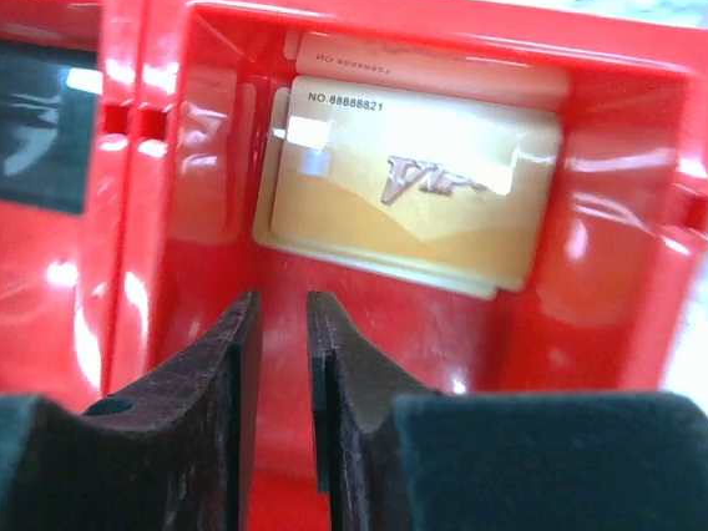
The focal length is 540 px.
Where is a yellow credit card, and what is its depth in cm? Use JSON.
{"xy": [406, 175], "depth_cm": 17.8}
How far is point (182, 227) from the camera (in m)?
0.128
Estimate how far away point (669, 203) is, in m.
0.105
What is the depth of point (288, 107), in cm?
18.4
